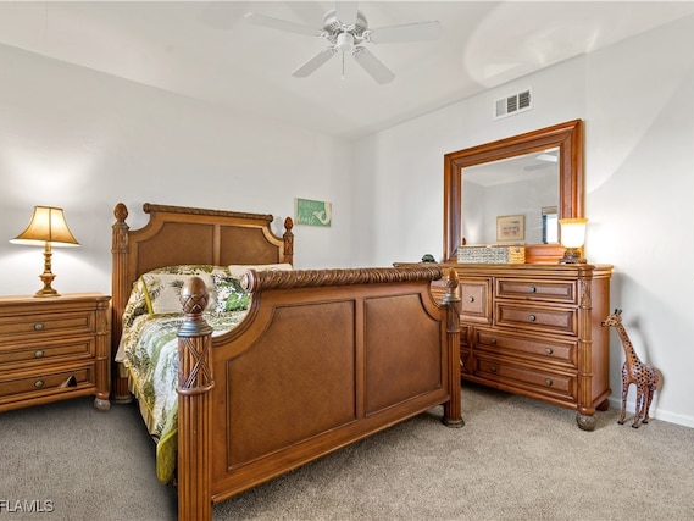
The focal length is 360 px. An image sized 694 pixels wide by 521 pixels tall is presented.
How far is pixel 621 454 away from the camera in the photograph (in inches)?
77.1

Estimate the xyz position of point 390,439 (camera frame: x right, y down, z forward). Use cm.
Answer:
(27, 108, 216)

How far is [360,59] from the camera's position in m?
2.36

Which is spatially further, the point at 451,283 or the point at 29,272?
the point at 29,272

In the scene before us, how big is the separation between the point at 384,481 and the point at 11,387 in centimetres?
247

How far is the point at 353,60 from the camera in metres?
2.90

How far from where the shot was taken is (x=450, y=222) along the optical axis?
12.1 feet

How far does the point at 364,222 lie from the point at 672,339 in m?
3.22

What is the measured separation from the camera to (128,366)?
2.61 m

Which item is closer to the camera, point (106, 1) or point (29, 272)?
point (106, 1)

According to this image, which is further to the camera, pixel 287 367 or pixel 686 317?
pixel 686 317

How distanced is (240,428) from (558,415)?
218cm

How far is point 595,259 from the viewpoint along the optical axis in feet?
8.89

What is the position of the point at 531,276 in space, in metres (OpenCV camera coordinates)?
(1.32, 0.11, 2.54)

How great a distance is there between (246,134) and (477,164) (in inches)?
95.4

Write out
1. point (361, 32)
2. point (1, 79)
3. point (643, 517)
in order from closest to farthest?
point (643, 517), point (361, 32), point (1, 79)

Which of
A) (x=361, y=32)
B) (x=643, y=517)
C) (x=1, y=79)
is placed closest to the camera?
(x=643, y=517)

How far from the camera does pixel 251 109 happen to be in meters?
3.85

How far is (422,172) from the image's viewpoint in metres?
4.01

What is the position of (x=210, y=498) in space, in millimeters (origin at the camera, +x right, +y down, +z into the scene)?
(-519, 907, 1397)

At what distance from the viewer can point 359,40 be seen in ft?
7.59

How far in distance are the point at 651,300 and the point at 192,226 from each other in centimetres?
377

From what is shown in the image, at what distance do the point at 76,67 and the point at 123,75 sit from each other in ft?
1.07
